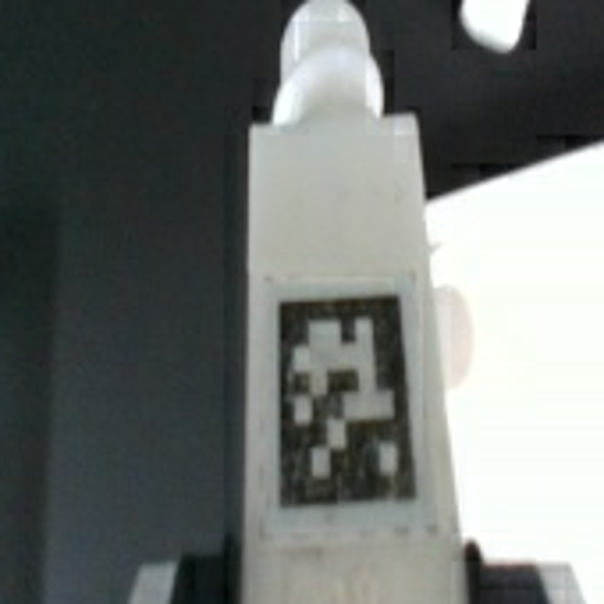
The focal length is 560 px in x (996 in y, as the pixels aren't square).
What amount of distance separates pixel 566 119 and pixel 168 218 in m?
0.151

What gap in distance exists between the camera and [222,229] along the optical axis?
21.5cm

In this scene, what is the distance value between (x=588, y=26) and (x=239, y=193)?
13.5cm

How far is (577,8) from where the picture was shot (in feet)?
0.685

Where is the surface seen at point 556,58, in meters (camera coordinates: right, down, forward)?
(0.095, -0.051, 0.208)

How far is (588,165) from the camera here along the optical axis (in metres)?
0.204

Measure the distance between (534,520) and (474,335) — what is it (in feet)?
0.140

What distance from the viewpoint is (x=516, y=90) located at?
0.685 ft

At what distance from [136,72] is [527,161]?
0.493 ft

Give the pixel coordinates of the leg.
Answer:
[342,335]

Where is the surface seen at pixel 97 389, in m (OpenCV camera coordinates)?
(-0.077, 0.019, 0.215)

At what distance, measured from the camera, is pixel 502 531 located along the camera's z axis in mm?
201

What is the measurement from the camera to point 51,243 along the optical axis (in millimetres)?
219

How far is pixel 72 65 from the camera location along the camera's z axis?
222 mm

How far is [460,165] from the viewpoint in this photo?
0.209 m
